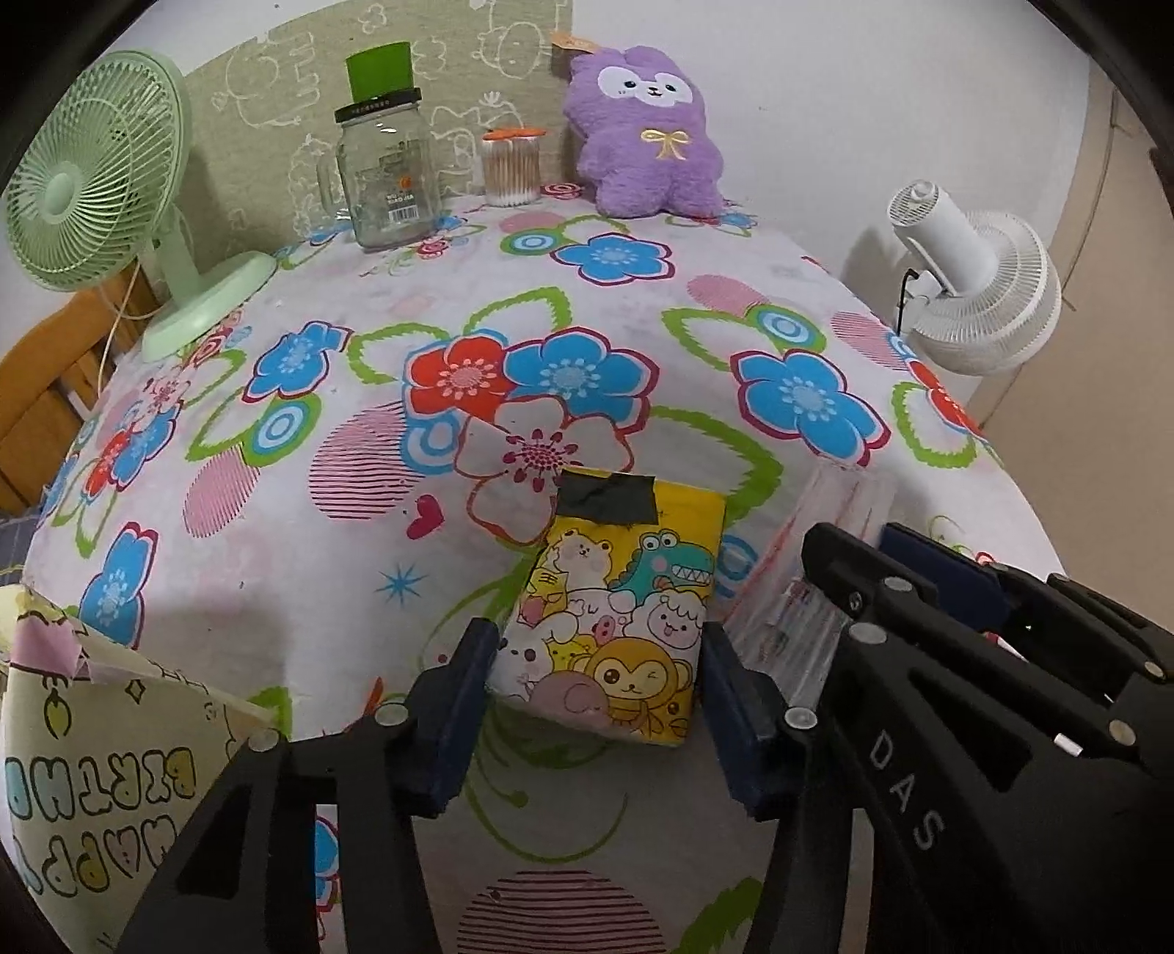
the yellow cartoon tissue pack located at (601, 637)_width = 1.9 in.
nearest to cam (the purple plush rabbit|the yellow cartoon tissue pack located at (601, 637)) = The yellow cartoon tissue pack.
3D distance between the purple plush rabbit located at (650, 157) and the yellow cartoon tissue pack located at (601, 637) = 14.9 in.
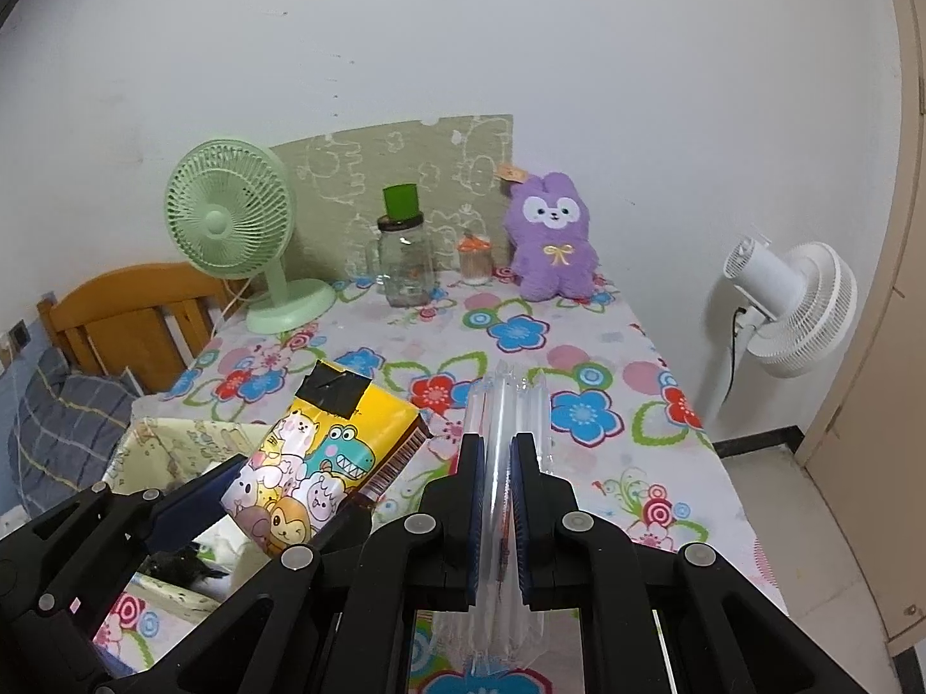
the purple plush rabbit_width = 4.7 in.
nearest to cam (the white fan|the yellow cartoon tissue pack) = The yellow cartoon tissue pack.
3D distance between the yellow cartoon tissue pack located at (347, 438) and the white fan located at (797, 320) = 29.3 in.
